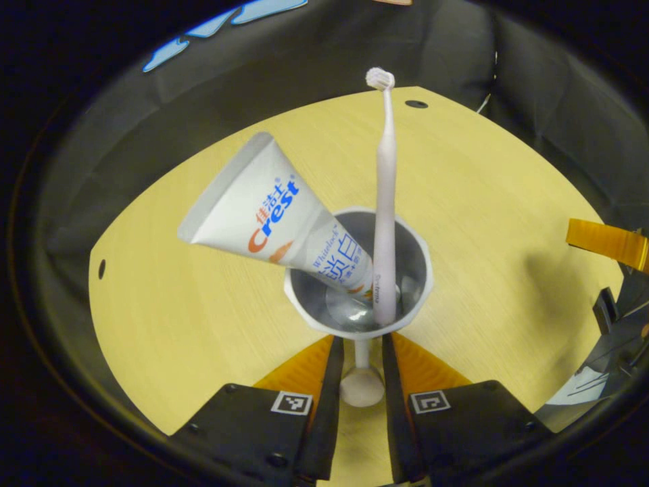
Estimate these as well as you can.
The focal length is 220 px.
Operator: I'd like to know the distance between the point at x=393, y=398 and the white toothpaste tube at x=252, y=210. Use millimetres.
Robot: 93 mm
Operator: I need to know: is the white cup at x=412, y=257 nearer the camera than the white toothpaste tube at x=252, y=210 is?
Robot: no
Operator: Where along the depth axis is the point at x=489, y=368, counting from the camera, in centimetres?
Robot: 10.9 cm
